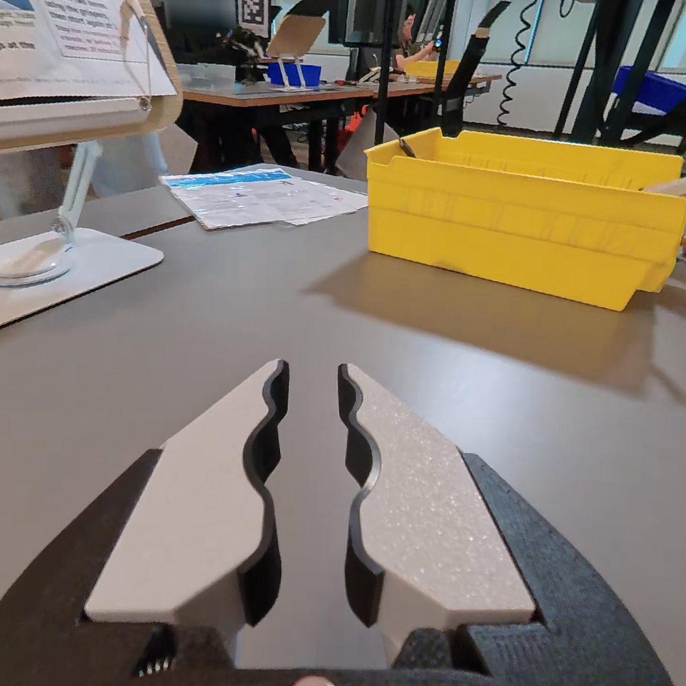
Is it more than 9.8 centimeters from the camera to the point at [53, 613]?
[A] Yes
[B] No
[B] No
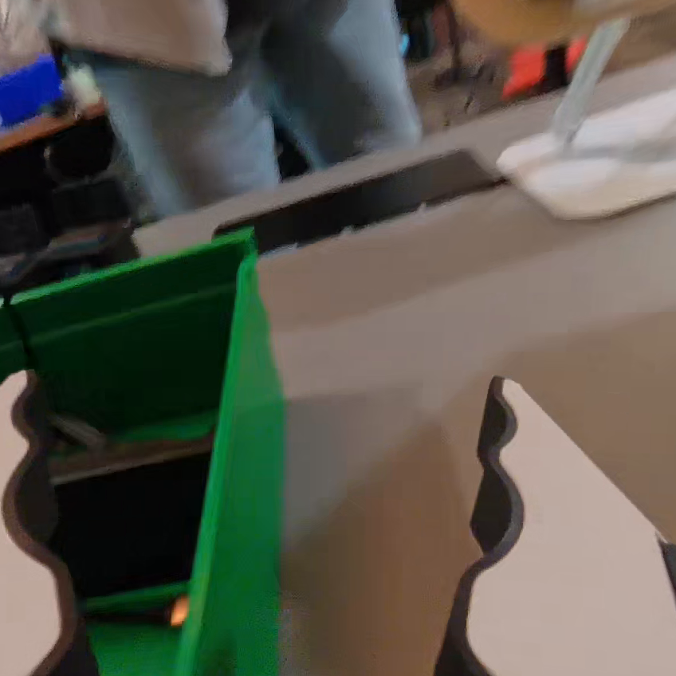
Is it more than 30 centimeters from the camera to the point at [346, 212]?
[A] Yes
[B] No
[A] Yes
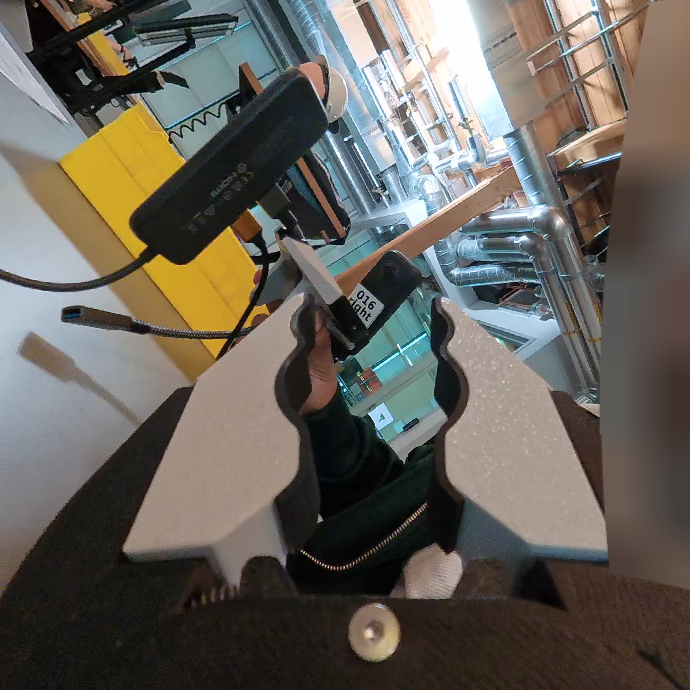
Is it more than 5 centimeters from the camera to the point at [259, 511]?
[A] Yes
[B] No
[A] Yes
